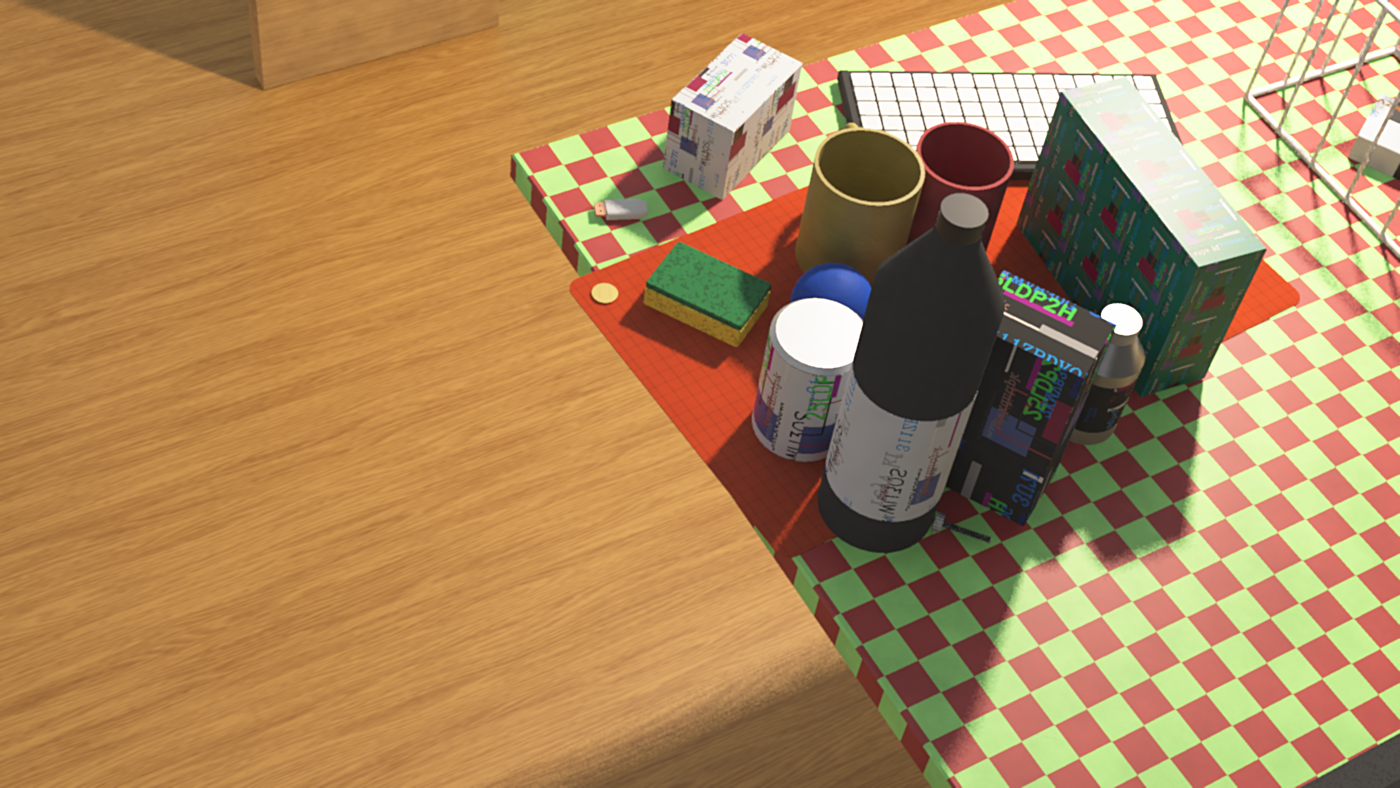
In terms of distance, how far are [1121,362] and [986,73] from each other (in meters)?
0.42

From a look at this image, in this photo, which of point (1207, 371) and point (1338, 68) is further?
point (1338, 68)

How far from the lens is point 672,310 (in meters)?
1.51

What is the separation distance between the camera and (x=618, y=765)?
7.497ft

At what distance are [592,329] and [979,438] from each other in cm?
139.2

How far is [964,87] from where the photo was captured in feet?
5.62

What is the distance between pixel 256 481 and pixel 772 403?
1265mm

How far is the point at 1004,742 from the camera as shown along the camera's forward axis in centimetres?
130.5

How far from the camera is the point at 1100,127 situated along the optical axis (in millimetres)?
1491

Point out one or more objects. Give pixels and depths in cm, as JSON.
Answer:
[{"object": "mug", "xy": [851, 220], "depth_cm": 149.3}, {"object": "box", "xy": [1028, 399], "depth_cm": 133.1}]

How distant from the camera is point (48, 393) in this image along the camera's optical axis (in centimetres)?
254.6

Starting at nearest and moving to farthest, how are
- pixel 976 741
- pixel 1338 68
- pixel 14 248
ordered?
pixel 976 741 → pixel 1338 68 → pixel 14 248

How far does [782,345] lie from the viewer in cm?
136.6

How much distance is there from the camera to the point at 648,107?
9.961ft

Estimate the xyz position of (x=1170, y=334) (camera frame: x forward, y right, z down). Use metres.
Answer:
(1.462, 0.362, -0.046)

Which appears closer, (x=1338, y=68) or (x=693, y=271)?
(x=693, y=271)

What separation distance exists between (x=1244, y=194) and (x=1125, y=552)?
43.2cm

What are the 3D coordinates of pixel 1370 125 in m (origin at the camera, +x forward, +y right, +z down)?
(1.725, 0.608, -0.244)
